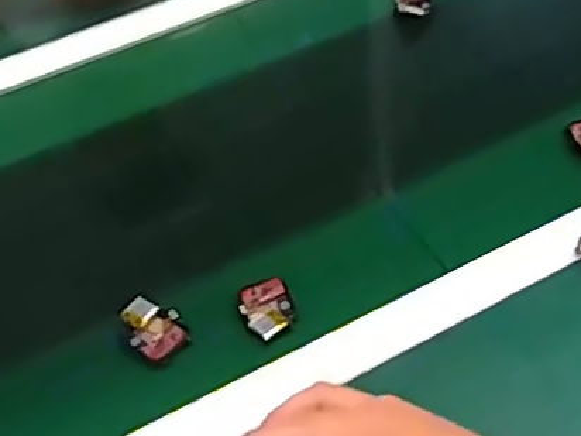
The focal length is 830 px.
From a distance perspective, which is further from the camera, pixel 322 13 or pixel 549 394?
pixel 322 13

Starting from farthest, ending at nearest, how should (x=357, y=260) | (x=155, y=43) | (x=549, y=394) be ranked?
(x=155, y=43) → (x=357, y=260) → (x=549, y=394)

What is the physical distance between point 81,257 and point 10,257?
0.216ft

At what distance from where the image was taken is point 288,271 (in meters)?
0.613

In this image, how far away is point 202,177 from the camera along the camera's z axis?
88.6 centimetres

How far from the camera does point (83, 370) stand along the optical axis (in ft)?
1.951

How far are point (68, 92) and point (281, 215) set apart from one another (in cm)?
23.9

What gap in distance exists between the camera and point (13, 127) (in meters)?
0.815

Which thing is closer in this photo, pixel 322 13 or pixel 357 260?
pixel 357 260

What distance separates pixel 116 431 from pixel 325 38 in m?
0.455

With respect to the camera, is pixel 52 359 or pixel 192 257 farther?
pixel 192 257

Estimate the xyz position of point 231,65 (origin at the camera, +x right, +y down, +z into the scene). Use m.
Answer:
(-0.055, -0.148, 0.851)

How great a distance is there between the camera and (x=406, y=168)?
35.57 inches

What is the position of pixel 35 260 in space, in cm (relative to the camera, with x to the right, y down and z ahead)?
(-24.4, 4.3, 84.1)

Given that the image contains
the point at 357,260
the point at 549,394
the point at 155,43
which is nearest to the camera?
the point at 549,394

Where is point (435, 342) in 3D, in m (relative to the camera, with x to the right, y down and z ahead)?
(0.105, 0.090, 0.589)

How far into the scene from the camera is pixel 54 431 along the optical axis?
0.573m

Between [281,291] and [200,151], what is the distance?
31.3 cm

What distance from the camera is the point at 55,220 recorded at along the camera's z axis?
0.847 metres

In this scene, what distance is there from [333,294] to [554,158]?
235 millimetres

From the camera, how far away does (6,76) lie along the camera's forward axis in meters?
0.839

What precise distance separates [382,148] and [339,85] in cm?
8.3

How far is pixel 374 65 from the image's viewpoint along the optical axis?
0.862 m
